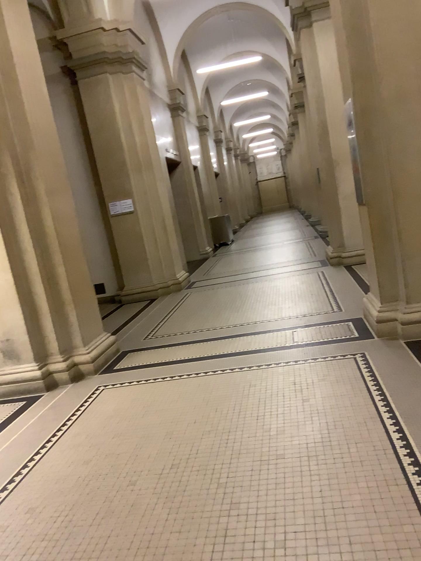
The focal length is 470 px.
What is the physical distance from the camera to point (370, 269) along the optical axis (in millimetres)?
4262

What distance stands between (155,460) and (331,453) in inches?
40.4

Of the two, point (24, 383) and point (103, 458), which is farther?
point (24, 383)

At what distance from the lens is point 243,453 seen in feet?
8.77

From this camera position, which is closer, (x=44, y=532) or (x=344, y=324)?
(x=44, y=532)

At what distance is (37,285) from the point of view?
450cm

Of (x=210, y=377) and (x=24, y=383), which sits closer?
(x=210, y=377)

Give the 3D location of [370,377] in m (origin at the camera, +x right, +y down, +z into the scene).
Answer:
(1.16, 0.74, 3.36)

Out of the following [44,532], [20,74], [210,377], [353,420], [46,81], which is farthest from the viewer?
[46,81]

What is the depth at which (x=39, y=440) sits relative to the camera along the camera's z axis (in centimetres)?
336

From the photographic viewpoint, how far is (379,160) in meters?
3.90

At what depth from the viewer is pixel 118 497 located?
2.48 m

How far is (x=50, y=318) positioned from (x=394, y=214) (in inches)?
131

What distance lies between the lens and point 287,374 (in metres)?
3.74

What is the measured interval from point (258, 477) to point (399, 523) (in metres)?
0.72

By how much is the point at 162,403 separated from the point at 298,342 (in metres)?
1.51

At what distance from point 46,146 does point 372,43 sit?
3.09 metres

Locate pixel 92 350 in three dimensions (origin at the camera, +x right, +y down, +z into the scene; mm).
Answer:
(-1194, 776, 4734)

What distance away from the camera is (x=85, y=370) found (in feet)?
15.3

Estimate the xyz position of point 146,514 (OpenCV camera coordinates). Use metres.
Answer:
(-0.31, 1.18, 2.29)

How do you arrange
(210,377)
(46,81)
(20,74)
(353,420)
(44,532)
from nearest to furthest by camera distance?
(44,532) → (353,420) → (210,377) → (20,74) → (46,81)

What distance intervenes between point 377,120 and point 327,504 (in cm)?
299

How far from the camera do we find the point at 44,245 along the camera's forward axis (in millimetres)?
4562
